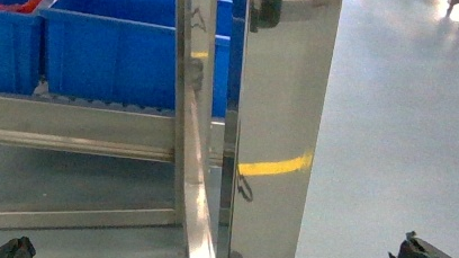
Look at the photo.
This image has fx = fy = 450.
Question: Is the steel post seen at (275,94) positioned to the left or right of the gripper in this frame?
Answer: Right.

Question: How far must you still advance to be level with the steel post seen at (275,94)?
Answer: Roughly 108 mm.

